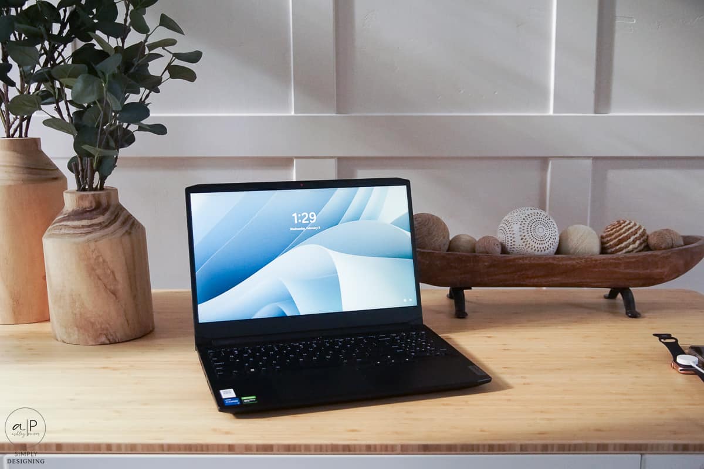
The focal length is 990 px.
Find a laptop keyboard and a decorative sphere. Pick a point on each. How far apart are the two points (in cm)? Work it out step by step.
Laptop keyboard: at (324, 353), depth ≈ 142.1 cm
Decorative sphere: at (528, 232), depth ≈ 164.0 cm
Gap in the image plane ≈ 37.5 cm
Depth gap = 164.0 − 142.1 = 21.9 cm
Distance = √(gap in the image plane² + depth gap²) = √(37.5² + 21.9²) = 43.4 cm
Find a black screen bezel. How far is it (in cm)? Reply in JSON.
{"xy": [307, 319], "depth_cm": 150.5}
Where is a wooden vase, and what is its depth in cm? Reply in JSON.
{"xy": [97, 271], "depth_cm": 146.6}
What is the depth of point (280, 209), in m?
1.531
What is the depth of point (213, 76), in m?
2.040
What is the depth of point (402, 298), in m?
1.549
